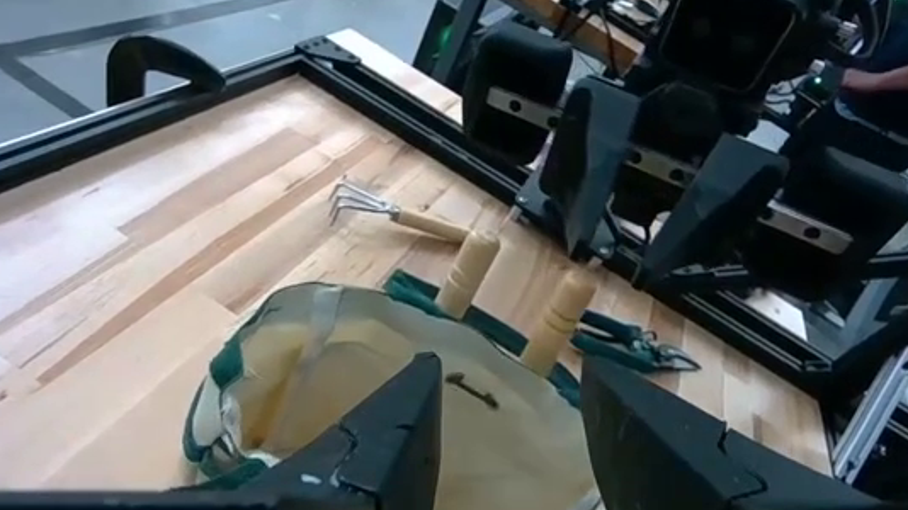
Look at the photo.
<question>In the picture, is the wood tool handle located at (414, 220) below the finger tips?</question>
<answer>Nope.</answer>
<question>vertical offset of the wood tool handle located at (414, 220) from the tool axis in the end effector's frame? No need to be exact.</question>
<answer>Down by 6 centimeters.</answer>
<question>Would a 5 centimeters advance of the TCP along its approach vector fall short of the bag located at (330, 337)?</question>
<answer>Yep.</answer>
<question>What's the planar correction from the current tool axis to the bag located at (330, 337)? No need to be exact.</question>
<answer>Left by 7 centimeters, down by 5 centimeters.</answer>
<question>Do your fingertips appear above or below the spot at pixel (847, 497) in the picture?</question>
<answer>Above.</answer>
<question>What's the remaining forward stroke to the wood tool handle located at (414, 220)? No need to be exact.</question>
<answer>43 centimeters.</answer>
